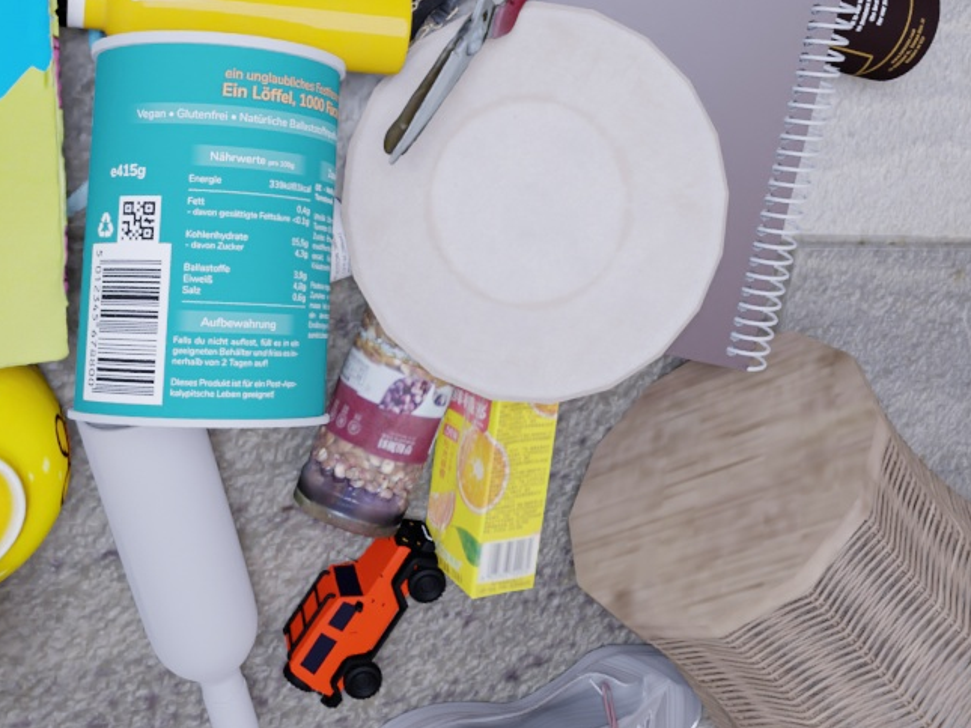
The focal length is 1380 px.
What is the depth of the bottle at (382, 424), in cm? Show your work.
Endpoints: (405, 353), (336, 527)
Real span ≈ 9.3 cm
Span in the image = √((405 − 336)² + (527 − 353)²) = 187 px
Distance = focal length × real span / span in the image = 1380 × 9.3 / 187 = 68.6 cm
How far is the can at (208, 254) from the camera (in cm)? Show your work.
Endpoints: (218, 34), (198, 426)
Real span ≈ 15.6 cm
Span in the image = √((218 − 198)² + (426 − 34)²) = 393 px
Distance = focal length × real span / span in the image = 1380 × 15.6 / 393 = 54.8 cm
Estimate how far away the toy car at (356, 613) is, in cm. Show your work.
Endpoints: (421, 520), (309, 691)
Real span ≈ 10.4 cm
Span in the image = √((421 − 309)² + (691 − 520)²) = 204 px
Distance = focal length × real span / span in the image = 1380 × 10.4 / 204 = 70.4 cm
